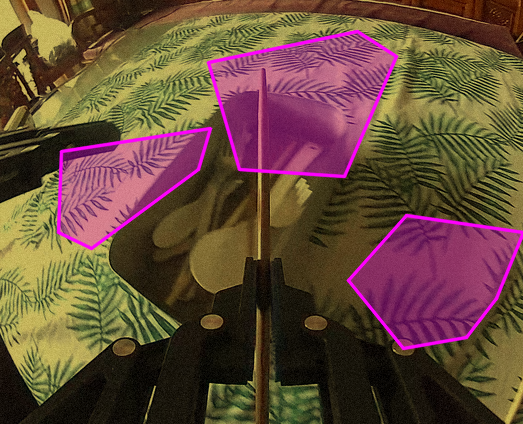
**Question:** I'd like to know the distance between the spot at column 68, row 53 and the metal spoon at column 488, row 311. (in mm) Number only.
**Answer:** 2052

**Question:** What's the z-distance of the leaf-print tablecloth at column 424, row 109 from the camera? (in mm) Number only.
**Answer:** 280

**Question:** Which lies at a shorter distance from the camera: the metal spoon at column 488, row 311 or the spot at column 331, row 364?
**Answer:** spot at column 331, row 364

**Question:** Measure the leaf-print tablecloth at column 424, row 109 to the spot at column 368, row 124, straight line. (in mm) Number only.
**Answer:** 82

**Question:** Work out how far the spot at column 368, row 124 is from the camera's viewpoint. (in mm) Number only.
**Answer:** 283

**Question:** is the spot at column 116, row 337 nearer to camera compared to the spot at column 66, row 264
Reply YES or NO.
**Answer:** YES

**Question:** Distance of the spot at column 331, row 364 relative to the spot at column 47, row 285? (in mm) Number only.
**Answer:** 329

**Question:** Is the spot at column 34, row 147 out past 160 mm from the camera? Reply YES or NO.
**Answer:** NO

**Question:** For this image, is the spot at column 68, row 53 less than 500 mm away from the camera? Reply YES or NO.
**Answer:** NO

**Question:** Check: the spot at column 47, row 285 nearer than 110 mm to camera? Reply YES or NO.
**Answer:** NO

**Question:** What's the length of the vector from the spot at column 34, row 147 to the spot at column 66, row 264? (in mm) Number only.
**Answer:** 223

